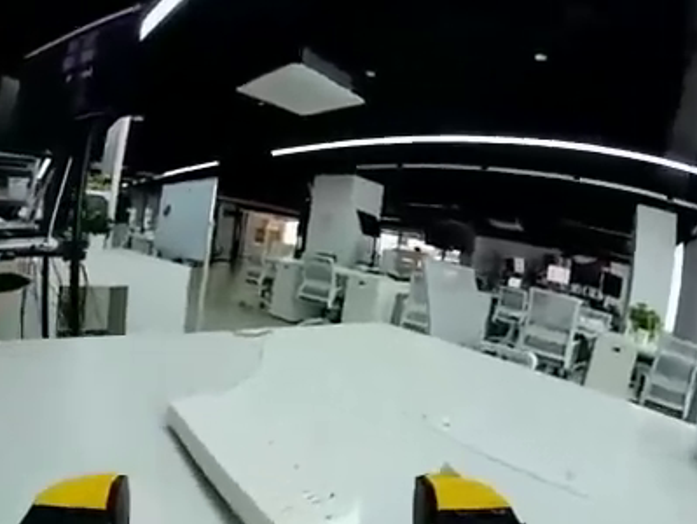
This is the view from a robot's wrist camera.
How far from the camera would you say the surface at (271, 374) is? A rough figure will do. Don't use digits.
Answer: fifty-five centimetres
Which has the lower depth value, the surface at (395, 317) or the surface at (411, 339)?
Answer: the surface at (411, 339)
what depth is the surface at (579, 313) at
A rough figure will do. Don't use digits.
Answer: two hundred fifty centimetres
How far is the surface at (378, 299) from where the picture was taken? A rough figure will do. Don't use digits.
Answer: three hundred eighty-three centimetres
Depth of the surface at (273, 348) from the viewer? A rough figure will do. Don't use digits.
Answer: seventy centimetres
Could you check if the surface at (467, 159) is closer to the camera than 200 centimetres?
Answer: no
